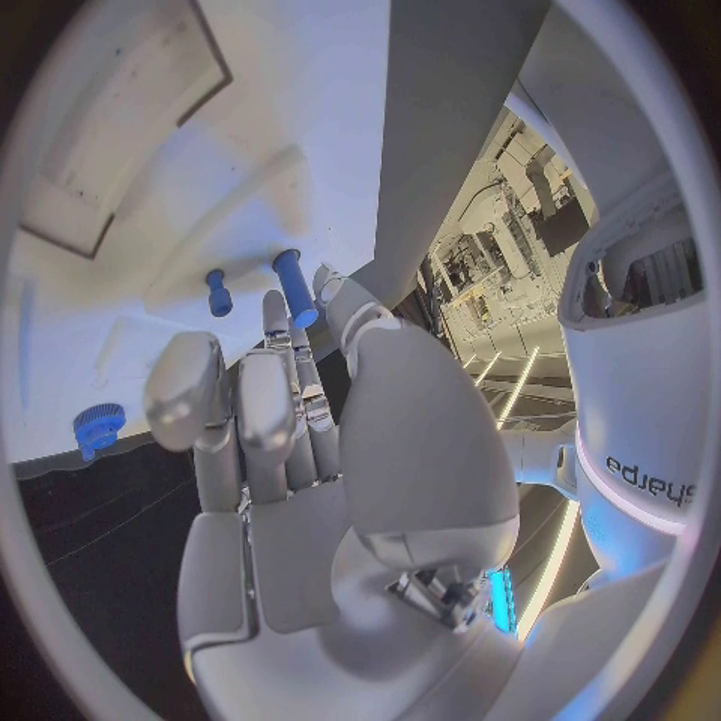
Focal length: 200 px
Input: Depth estimate for pixel column 508, row 229, please. Roughly is fine.
Output: 2.05 meters
Input: How much distance separates the camera from pixel column 521, row 470? Roughly is fine.
Output: 0.30 meters
Input: Give me the depth of pixel column 298, row 266. Roughly is fine.
Output: 0.13 meters
Input: In this picture, how far from the camera is pixel column 355, row 238? Roughly is fine.
Output: 0.18 meters
Input: between pixel column 469, row 265 and pixel column 391, row 188 which is further from camera
Output: Pixel column 469, row 265
